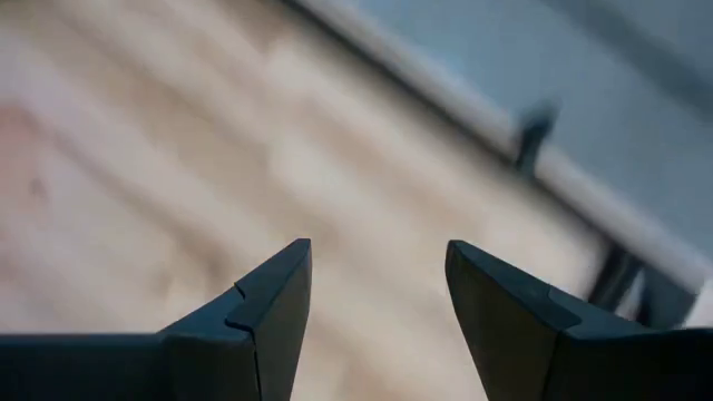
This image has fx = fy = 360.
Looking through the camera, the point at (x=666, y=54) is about 40.0 centimeters away.
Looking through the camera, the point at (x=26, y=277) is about 31.9 centimeters away.
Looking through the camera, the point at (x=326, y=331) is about 33.1 centimeters away.
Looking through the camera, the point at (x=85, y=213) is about 33.0 centimeters away.
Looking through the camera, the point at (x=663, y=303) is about 33.6 centimeters away.
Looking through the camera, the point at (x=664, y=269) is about 34.2 centimeters away.
